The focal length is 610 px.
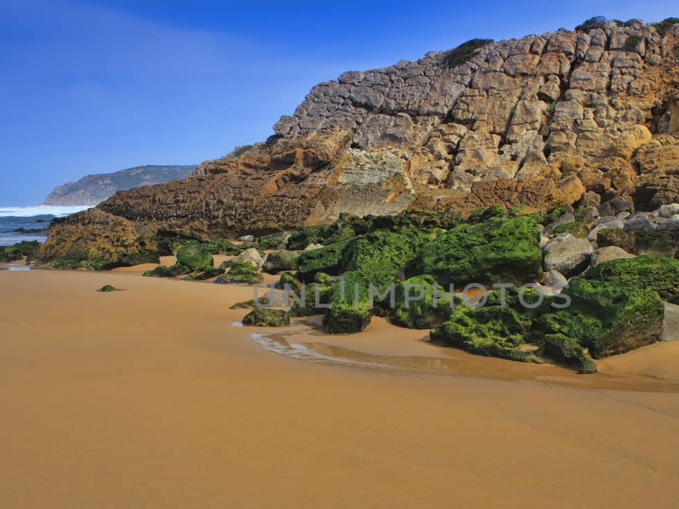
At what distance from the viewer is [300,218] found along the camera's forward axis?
63.5 feet

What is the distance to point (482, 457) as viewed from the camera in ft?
7.76

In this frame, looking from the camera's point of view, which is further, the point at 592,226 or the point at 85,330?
the point at 592,226

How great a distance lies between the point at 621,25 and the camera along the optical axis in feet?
91.0

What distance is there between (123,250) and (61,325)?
9820mm

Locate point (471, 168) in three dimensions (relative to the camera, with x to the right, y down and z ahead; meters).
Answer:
(5.25, -3.41, 23.83)

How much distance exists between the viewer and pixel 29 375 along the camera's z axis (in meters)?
3.71

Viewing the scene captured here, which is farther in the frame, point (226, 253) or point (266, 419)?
point (226, 253)

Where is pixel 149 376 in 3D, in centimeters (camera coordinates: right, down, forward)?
(-111, 72, 368)

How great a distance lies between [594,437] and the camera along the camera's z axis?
2614 mm

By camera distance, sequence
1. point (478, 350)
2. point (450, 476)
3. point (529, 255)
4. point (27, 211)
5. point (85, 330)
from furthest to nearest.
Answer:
point (27, 211)
point (529, 255)
point (85, 330)
point (478, 350)
point (450, 476)

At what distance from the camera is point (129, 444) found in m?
2.52

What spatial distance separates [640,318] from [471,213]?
12169mm

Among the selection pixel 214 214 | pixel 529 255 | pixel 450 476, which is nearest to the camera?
pixel 450 476

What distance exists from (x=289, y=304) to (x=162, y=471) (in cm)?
525

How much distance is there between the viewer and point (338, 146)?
23.7 metres

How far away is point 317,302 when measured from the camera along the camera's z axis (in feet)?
22.0

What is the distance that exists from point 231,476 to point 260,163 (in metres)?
23.5

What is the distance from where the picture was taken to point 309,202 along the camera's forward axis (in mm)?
19789

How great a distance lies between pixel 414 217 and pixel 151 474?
1249 centimetres

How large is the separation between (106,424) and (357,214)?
56.4ft

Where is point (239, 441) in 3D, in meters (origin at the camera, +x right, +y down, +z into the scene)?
(-0.41, 0.79, 2.55)
